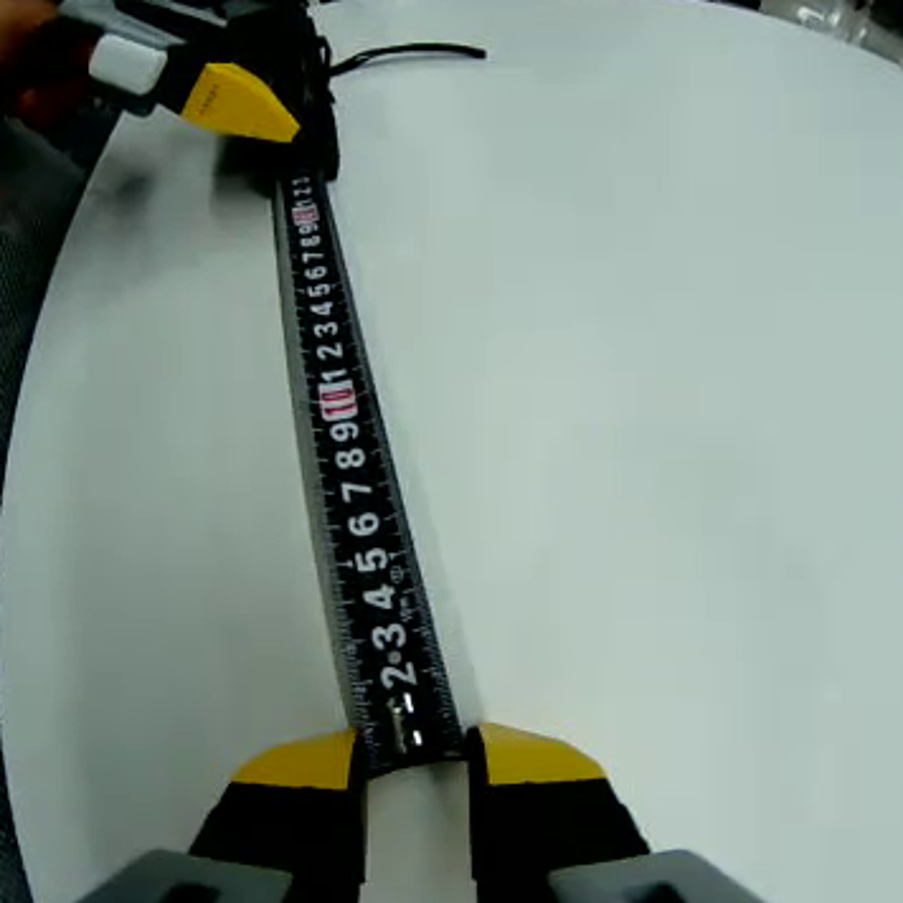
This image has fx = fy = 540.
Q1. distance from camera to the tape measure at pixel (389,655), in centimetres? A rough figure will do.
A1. around 12 cm

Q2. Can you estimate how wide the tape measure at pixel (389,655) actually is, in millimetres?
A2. around 25 mm

